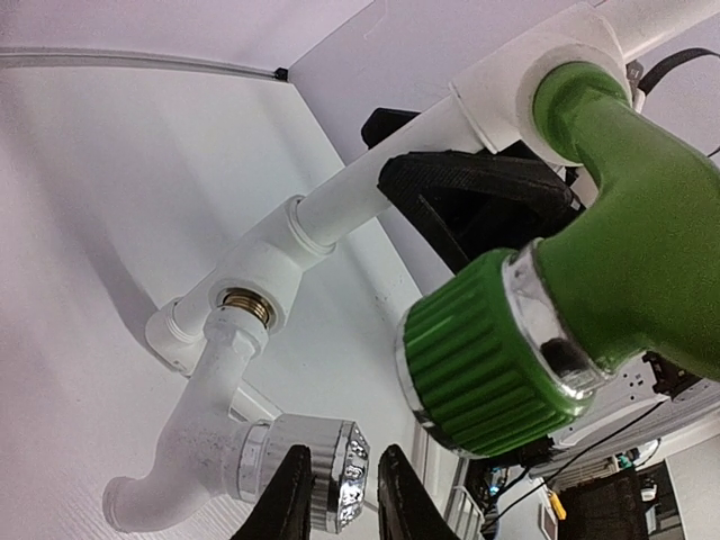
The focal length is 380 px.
In the gripper frame, what is the left/right and up/down move toward the white tee at (501, 90)? Tell me briefly.

48 mm right and 90 mm up, roughly.

Should the TCP slide left or right to align with the green faucet at (606, 249)? Tell me briefly.

It's right for the green faucet at (606, 249).

To point the jaws dead-on at the white faucet at (192, 449), how much should they move horizontally and vertically in the gripper frame? Tell me briefly.

Just 51 mm left and 13 mm down.

How far laterally do the gripper fingers have to travel to be aligned with the brass-lined tee outlet at (250, 304)? Tell me briefly.

42 mm left, roughly.

Camera frame question: should the TCP go up or down to point at the green faucet at (606, 249)? Tell me briefly.

Up from the camera's view.

Measure how far the brass-lined tee outlet at (250, 304) sits above or below the gripper's centerline in the wrist view. Tell me briefly.

5 mm up in the wrist view.

